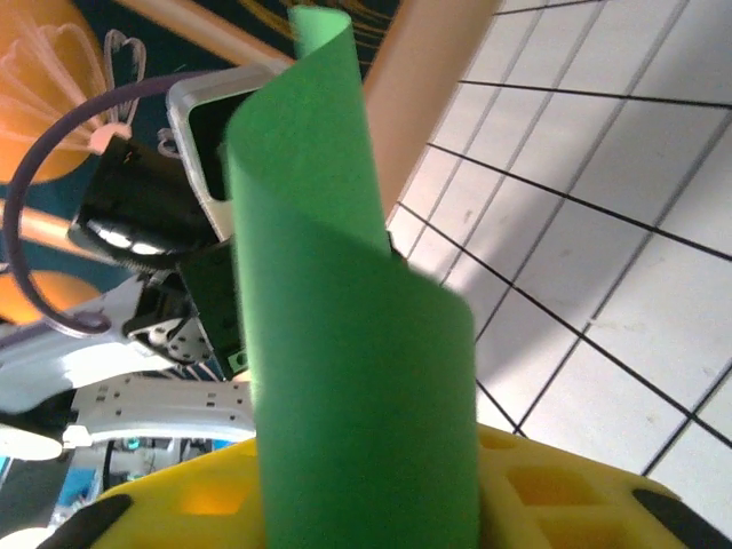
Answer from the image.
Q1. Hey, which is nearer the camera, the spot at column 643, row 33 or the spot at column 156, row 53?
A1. The spot at column 643, row 33 sits closer.

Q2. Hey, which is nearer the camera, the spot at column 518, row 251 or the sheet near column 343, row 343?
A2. The sheet near column 343, row 343 sits closer.

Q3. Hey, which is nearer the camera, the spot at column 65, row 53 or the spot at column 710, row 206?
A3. The spot at column 710, row 206 sits closer.

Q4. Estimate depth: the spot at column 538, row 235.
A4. Looks like 45.0 cm.

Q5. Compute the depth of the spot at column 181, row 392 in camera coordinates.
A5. The camera is 46.1 cm from the spot at column 181, row 392.

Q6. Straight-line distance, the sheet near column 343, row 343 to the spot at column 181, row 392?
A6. ~46.4 cm

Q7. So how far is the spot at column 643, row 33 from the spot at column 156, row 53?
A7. Just about 57.7 cm.

